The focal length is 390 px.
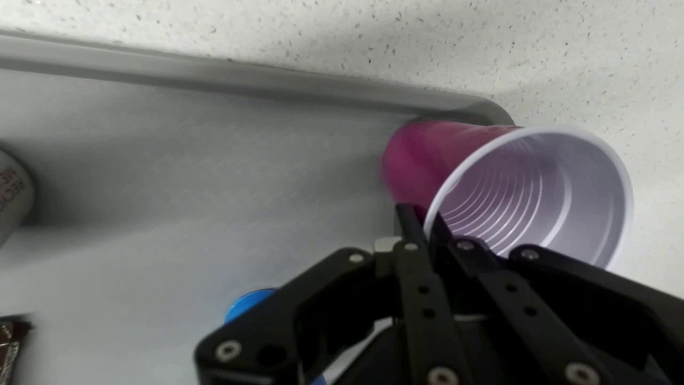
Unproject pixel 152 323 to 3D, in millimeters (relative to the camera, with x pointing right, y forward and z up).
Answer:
(-144, 295, -98)

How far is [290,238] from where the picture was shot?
0.949 feet

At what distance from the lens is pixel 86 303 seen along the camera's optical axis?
0.891 ft

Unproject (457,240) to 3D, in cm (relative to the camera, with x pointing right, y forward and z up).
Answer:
(3.8, 13.1, -1.6)

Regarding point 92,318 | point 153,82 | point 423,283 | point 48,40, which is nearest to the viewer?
point 423,283

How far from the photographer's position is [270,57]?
0.228m

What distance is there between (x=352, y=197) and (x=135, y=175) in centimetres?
14.2

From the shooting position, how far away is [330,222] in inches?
11.49

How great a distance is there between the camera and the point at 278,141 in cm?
25.2

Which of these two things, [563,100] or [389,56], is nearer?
[389,56]

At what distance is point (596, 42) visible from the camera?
28.1cm

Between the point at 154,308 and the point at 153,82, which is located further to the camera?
the point at 154,308

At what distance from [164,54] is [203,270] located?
150 millimetres

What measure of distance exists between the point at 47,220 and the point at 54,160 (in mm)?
41

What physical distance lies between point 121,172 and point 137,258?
64 millimetres

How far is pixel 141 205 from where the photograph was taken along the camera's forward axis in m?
0.248

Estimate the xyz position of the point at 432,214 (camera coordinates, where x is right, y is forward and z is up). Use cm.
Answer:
(3.4, 15.2, -0.9)

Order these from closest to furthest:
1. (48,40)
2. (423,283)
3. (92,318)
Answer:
(423,283) < (48,40) < (92,318)

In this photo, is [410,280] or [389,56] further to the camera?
[389,56]

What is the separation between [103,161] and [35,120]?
37 millimetres

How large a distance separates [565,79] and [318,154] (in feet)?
0.629

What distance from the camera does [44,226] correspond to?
0.784 feet

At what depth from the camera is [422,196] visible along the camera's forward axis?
6.58 inches
